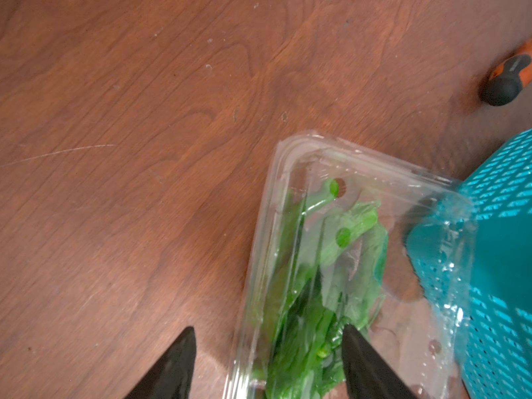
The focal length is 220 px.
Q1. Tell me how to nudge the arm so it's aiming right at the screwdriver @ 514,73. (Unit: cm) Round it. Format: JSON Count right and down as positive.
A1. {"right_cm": 22, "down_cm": -9}

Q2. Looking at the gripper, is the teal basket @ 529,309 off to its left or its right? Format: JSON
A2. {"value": "right"}

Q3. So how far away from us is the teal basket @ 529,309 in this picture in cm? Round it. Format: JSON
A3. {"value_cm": 12}

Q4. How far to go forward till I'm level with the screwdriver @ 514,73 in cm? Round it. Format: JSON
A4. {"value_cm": 17}

